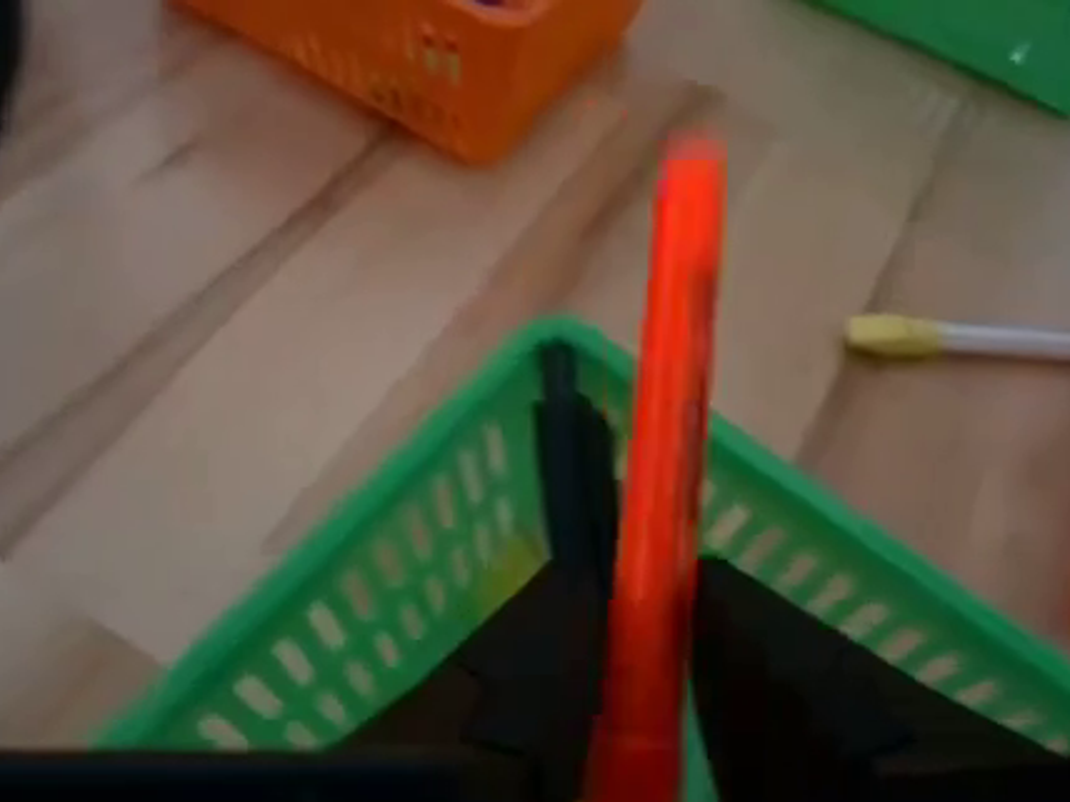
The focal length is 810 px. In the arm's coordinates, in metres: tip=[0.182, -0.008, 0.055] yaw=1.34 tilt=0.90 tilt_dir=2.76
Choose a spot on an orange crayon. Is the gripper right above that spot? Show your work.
Orange crayon: pixel (648, 475)
Where the gripper would land: (647, 597)
Gap right in the picture ≈ -0.006 m
Gap up in the picture ≈ 0.006 m
Picture right, in the arm's axes = (cos(yaw), sin(yaw)) = (cos(1.34), sin(1.34)) = (0.229, 0.973)
Picture up, in the arm's axes = (-sin(yaw), cos(yaw)) = (-0.973, 0.229)
Move = gap right × picture right + gap up × picture up = -0.006 × (0.229, 0.973) + 0.006 × (-0.973, 0.229) = (-0.007, -0.004) m
Goal = tip + move = (0.182, -0.008) + (-0.007, -0.004) = (0.175, -0.012) m
Distance to move = √((-0.007)² + (-0.004)²) = 0.008 m
Lined up (within 0.02 m)? 0.008 < 0.02, so yes
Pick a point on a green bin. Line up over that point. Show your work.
Green bin: pixel (393, 588)
Where the gripper would land: (647, 597)
Gap right in the picture ≈ -0.035 m
Gap up in the picture ≈ 0.013 m
Picture right, in the arm's axes = (cos(yaw), sin(yaw)) = (cos(1.34), sin(1.34)) = (0.229, 0.973)
Picture up, in the arm's axes = (-sin(yaw), cos(yaw)) = (-0.973, 0.229)
Move = gap right × picture right + gap up × picture up = -0.035 × (0.229, 0.973) + 0.013 × (-0.973, 0.229) = (-0.021, -0.031) m
Goal = tip + move = (0.182, -0.008) + (-0.021, -0.031) = (0.161, -0.039) m
Distance to move = √((-0.021)² + (-0.031)²) = 0.037 m
Lined up to begin with (within 0.02 m)? 0.037 ≥ 0.02, so no
